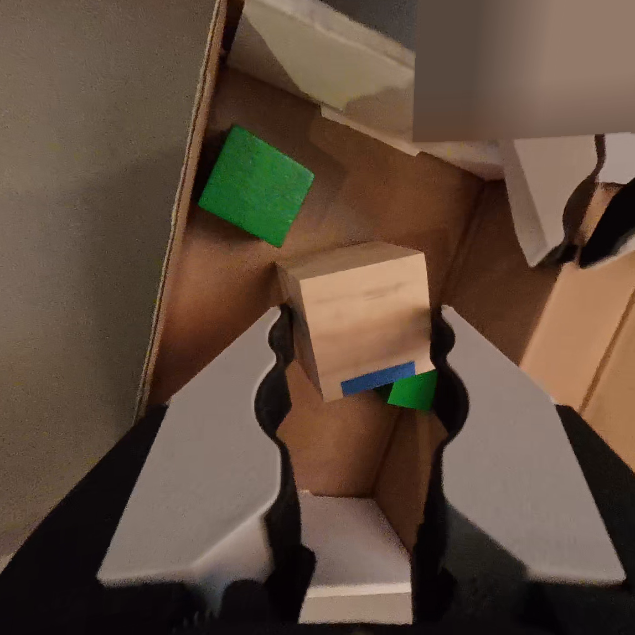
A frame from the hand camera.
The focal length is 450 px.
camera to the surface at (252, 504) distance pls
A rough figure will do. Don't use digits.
Seven centimetres
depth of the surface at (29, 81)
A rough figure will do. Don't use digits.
Fourteen centimetres
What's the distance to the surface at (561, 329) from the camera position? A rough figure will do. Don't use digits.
Sixteen centimetres
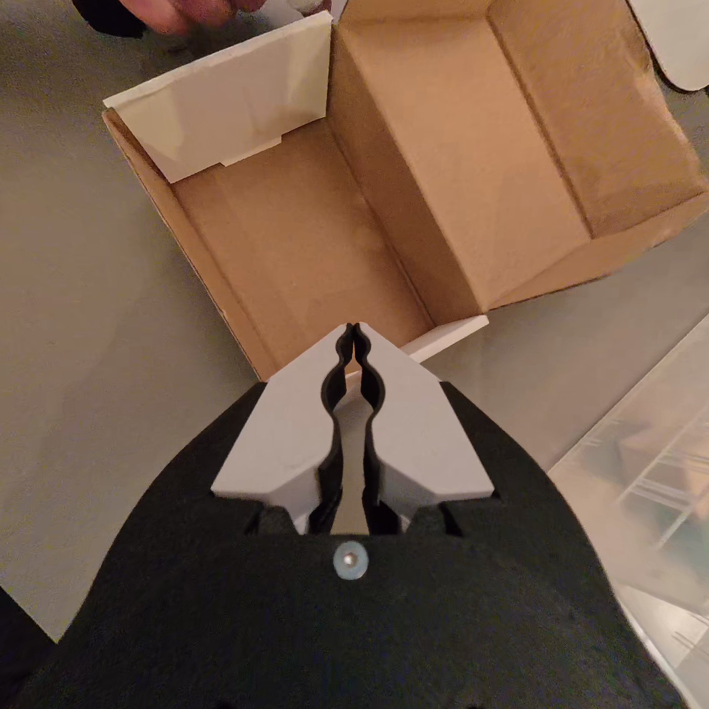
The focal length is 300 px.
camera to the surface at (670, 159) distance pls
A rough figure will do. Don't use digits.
Fifteen centimetres
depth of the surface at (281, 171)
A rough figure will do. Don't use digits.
Eighteen centimetres
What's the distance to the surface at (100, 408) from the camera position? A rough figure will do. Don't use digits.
Sixteen centimetres
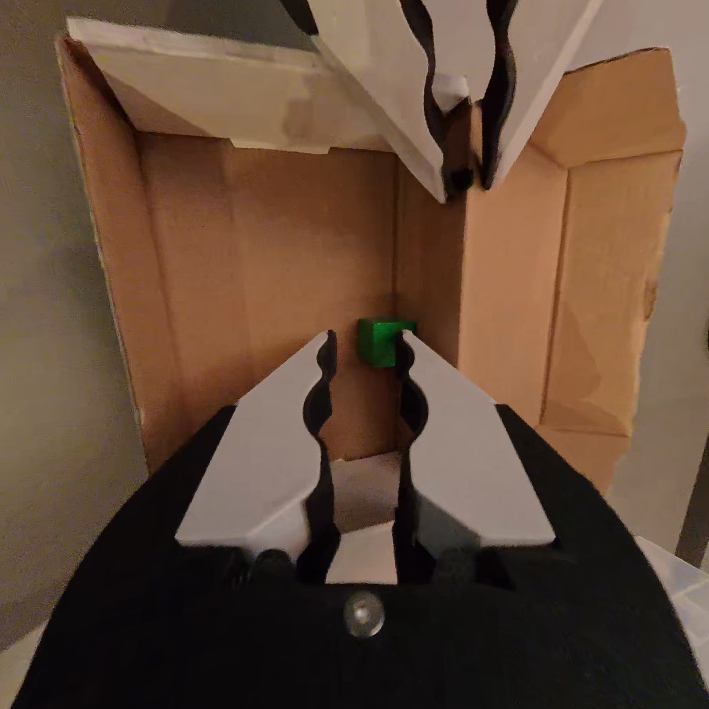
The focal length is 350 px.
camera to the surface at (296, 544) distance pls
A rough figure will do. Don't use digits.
Seven centimetres
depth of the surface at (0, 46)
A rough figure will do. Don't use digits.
Twelve centimetres
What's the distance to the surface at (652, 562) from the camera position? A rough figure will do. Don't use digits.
Twenty-five centimetres
